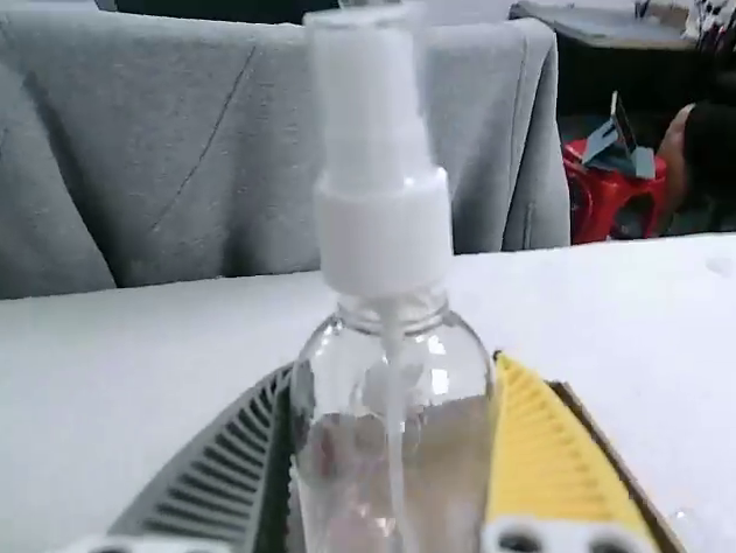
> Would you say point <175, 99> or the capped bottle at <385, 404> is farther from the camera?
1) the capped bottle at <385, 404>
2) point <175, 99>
2
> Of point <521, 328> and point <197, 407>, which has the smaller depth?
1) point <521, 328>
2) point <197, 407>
2
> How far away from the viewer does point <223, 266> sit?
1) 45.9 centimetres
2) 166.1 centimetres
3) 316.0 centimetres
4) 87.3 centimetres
1
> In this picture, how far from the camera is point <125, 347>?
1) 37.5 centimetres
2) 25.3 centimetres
1
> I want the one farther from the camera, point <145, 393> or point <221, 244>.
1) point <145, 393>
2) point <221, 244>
2
